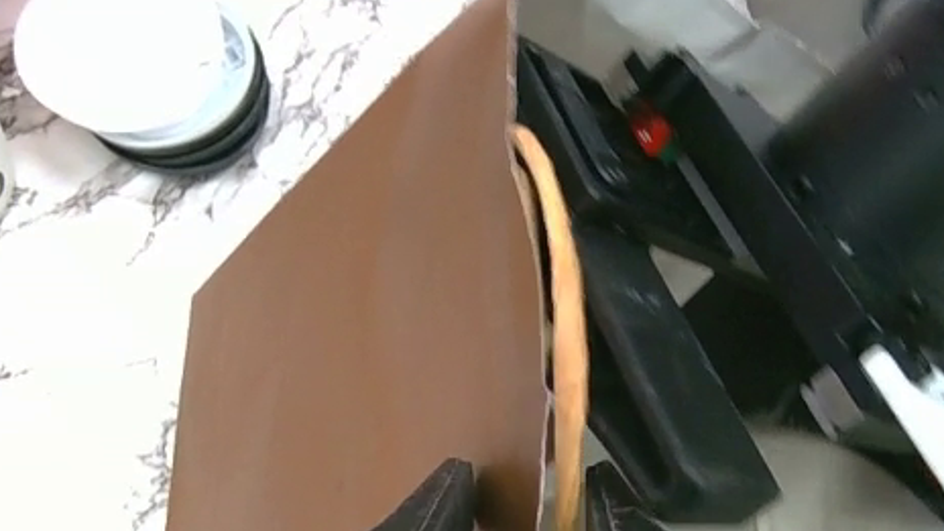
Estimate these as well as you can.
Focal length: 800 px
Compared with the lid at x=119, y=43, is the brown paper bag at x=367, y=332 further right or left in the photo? Right
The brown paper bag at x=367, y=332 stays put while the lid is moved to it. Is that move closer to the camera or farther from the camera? Closer
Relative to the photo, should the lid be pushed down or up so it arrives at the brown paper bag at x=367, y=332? Down
